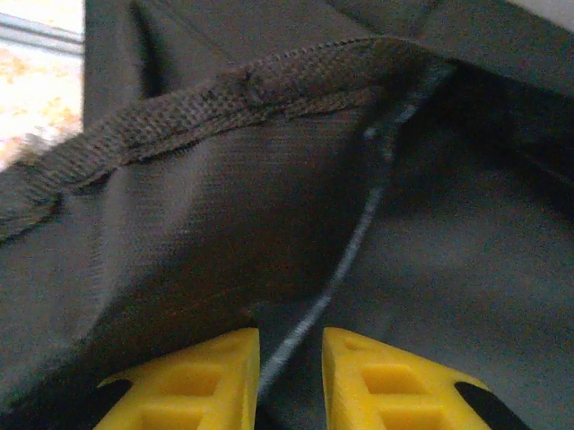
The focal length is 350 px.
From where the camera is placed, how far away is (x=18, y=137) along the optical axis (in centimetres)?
54.5

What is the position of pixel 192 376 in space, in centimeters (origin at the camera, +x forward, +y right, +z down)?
(7.2, -2.0, 3.4)

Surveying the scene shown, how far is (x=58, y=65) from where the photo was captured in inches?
23.19

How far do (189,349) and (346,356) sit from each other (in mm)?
34

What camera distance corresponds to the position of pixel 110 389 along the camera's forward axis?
6.1 centimetres

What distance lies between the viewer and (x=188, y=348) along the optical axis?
0.077 metres

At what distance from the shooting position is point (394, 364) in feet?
0.233

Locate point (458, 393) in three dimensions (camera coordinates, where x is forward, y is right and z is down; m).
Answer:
(0.060, 0.029, 0.032)

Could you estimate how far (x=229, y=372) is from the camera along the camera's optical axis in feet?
0.223

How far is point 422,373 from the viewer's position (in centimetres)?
6.7

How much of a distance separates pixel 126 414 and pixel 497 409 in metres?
0.060

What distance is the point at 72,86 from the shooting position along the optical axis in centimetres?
60.1

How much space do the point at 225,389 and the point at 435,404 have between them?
36 mm

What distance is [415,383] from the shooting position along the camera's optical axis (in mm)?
66

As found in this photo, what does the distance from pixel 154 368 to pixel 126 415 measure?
0.014 metres

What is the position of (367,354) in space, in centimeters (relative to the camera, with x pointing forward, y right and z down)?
(7.4, 1.6, 3.0)
